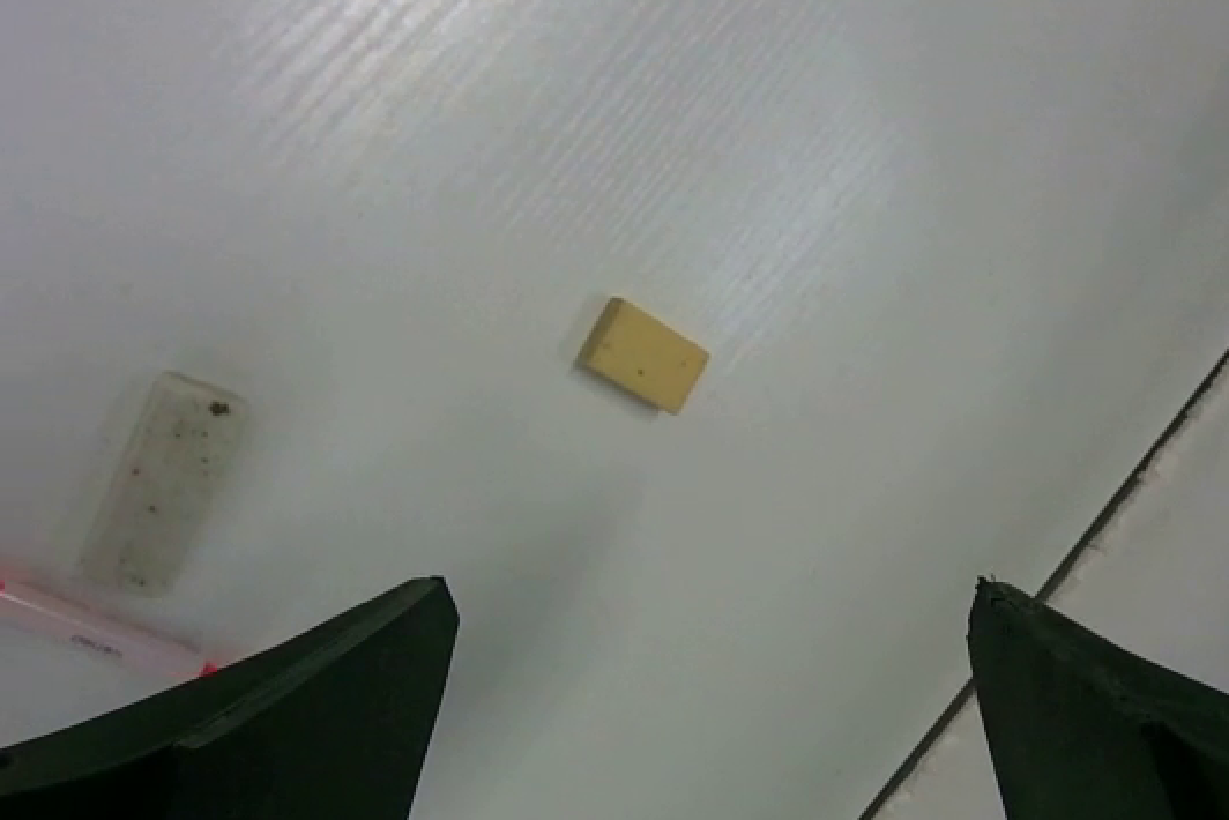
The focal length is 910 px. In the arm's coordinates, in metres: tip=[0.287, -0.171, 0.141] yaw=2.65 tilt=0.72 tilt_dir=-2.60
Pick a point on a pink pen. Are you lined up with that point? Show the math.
Pink pen: pixel (24, 604)
Where the gripper would land, going straight down: (531, 440)
Error right in the picture ≈ -0.128 m
Error up in the picture ≈ -0.029 m
Picture right, in the arm's axes = (cos(yaw), sin(yaw)) = (cos(2.65), sin(2.65)) = (-0.882, 0.472)
Picture up, in the arm's axes = (-sin(yaw), cos(yaw)) = (-0.472, -0.882)
Move = error right × picture right + error up × picture up = -0.128 × (-0.882, 0.472) + (-0.029) × (-0.472, -0.882) = (0.127, -0.035) m
Goal = tip + move = (0.287, -0.171) + (0.127, -0.035) = (0.414, -0.206) m
Length of the move = √(0.127² + (-0.035)²) = 0.132 m
Lined up (within 0.02 m)? 0.132 ≥ 0.02, so no
